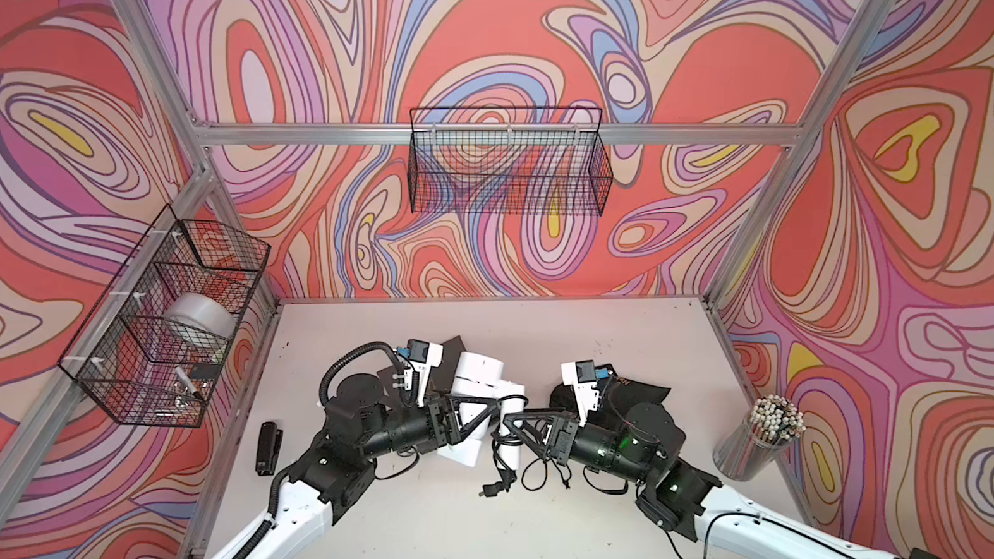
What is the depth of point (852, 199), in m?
0.810
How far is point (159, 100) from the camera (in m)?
0.831
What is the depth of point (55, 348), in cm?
59.2
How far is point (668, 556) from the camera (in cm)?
82.6
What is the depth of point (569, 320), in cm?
120.4
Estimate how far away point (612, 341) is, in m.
1.145
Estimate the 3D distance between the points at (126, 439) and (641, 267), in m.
1.147
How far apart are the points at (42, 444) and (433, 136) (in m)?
0.765
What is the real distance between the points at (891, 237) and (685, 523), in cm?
58.9
